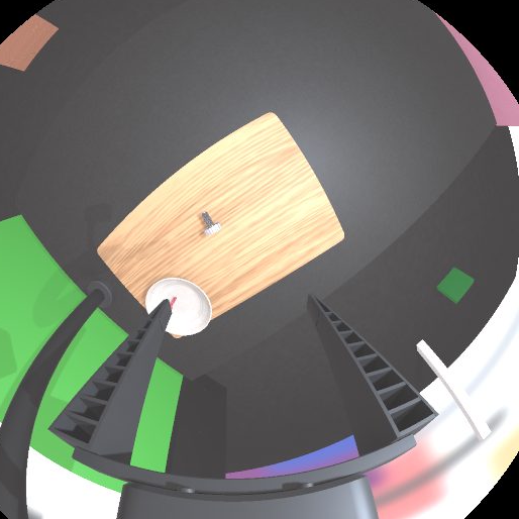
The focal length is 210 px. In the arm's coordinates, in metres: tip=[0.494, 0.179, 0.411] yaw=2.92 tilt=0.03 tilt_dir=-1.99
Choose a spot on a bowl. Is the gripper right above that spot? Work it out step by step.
Bowl: pixel (184, 306)
Where the gripper would land: (234, 223)
Gap right in the image: about -0.142 m
Gap up in the image: about -0.205 m
Image right, in the arm's axes = (cos(yaw), sin(yaw)) = (cos(2.92), sin(2.92)) = (-0.976, 0.220)
Image up, in the arm's axes = (-sin(yaw), cos(yaw)) = (-0.220, -0.976)
Move = gap right * image right + gap up * image up = -0.142 * (-0.976, 0.220) + (-0.205) * (-0.220, -0.976) = (0.184, 0.169) m
Target = tip + move = (0.494, 0.179) + (0.184, 0.169) = (0.678, 0.348) m
Distance to move = sqrt(0.184^2 + 0.169^2) = 0.250 m
Lined up (within 0.02 m)? 0.250 >= 0.02, so no
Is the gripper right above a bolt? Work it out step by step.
Bolt: pixel (210, 224)
Where the gripper would land: (234, 223)
Gap right in the image: about -0.051 m
Gap up in the image: about 0.004 m
Image right, in the arm's axes = (cos(yaw), sin(yaw)) = (cos(2.92), sin(2.92)) = (-0.976, 0.220)
Image up, in the arm's axes = (-sin(yaw), cos(yaw)) = (-0.220, -0.976)
Move = gap right * image right + gap up * image up = -0.051 * (-0.976, 0.220) + 0.004 * (-0.220, -0.976) = (0.049, -0.015) m
Target = tip + move = (0.494, 0.179) + (0.049, -0.015) = (0.543, 0.164) m
Distance to move = sqrt(0.049^2 + (-0.015)^2) = 0.051 m
Lined up (within 0.02 m)? 0.051 >= 0.02, so no
